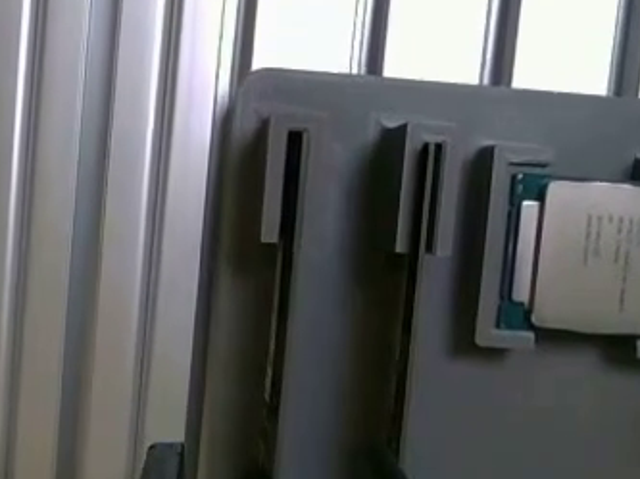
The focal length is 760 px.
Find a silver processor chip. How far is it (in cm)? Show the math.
Pixel: (606, 233)
Endpoints: (594, 334), (612, 183)
Apparent span = √((612 - 594)² + (334 - 183)²) = 152 px
Actual span ≈ 4.3 cm
Depth = focal length × actual span / apparent span = 760 × 4.3 / 152 = 21.5 cm
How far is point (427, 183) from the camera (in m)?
0.196
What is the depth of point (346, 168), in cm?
22.5
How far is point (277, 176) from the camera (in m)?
0.202
